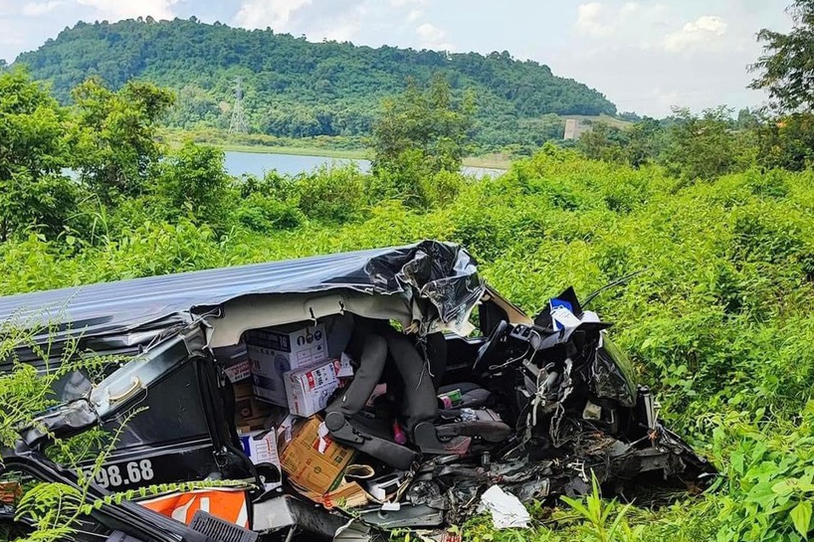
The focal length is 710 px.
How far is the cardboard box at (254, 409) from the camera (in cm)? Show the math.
Edges: (248, 381), (248, 432)
Physical span ≈ 35.8 cm
Apparent span = 432 - 381 = 51 px
Depth = focal length × physical span / apparent span = 710 × 35.8 / 51 = 498.4 cm
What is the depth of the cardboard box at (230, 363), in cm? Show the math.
Edges: (229, 346), (237, 383)
Physical span ≈ 25.1 cm
Apparent span = √((237 - 229)² + (383 - 346)²) = 38 px
Depth = focal length × physical span / apparent span = 710 × 25.1 / 38 = 469.0 cm
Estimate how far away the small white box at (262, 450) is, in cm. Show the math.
Edges: (239, 441), (277, 441)
Physical span ≈ 23.8 cm
Apparent span = 277 - 239 = 38 px
Depth = focal length × physical span / apparent span = 710 × 23.8 / 38 = 444.7 cm
